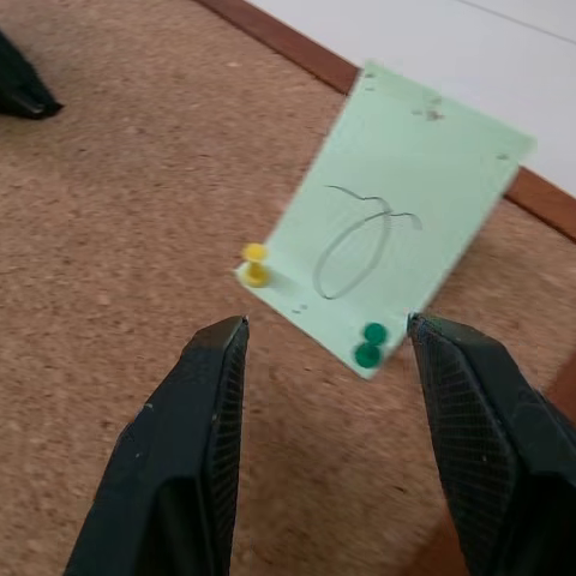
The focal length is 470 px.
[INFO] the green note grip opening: 7.3 centimeters
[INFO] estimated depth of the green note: 13.2 centimeters
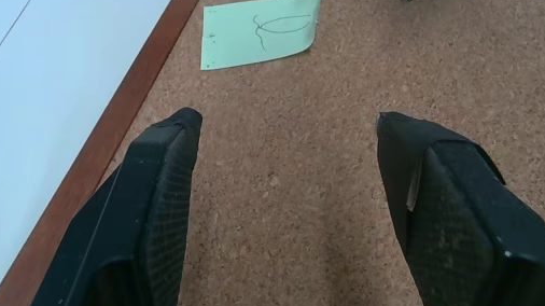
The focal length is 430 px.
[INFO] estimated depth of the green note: 23.6 centimeters
